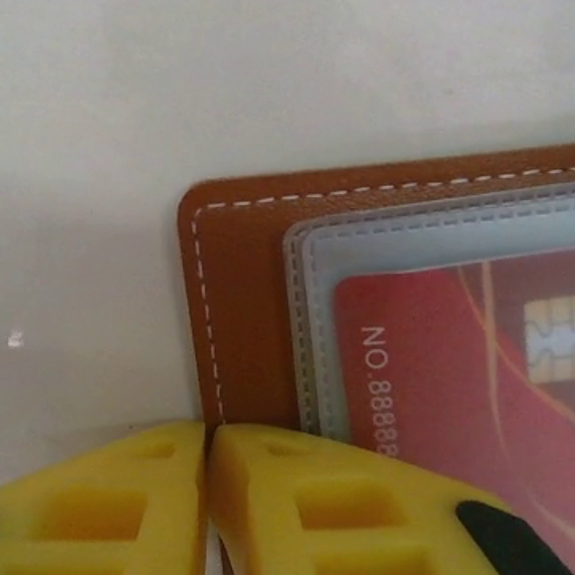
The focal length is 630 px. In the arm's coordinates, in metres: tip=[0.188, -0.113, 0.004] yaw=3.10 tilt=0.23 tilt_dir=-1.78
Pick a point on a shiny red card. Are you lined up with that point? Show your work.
Shiny red card: at (537, 385)
Going straight down, the gripper lands at: (227, 441)
Gap right in the image ~ 0.037 m
Gap up in the image ~ 0.016 m
Image right, in the arm's axes = (cos(yaw), sin(yaw)) = (cos(3.10), sin(3.10)) = (-0.999, 0.042)
Image up, in the arm's axes = (-sin(yaw), cos(yaw)) = (-0.042, -0.999)
Move = gap right * image right + gap up * image up = 0.037 * (-0.999, 0.042) + 0.016 * (-0.042, -0.999) = (-0.038, -0.014) m
Goal = tip + move = (0.188, -0.113) + (-0.038, -0.014) = (0.150, -0.127) m
Distance to move = sqrt((-0.038)**2 + (-0.014)**2) = 0.040 m
Lined up (within 0.02 m)? 0.040 >= 0.02, so no
